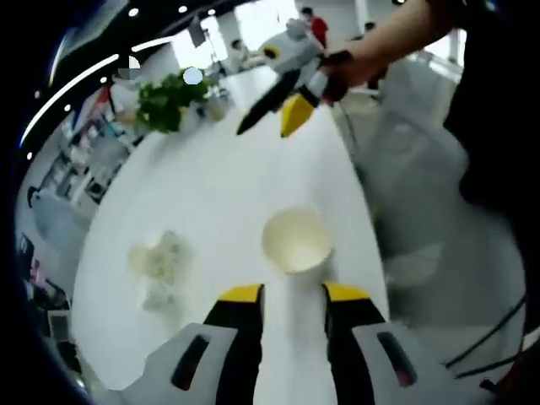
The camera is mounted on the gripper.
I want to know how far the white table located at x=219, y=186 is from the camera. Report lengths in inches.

15.4in or so.

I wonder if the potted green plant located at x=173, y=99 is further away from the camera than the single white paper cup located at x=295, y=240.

yep

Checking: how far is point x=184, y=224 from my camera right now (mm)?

It's roughly 346mm from the lens.

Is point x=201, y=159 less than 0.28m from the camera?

nope

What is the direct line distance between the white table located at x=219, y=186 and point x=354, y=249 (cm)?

That's roughly 31.4cm.

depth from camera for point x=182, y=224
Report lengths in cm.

34.6cm, roughly.

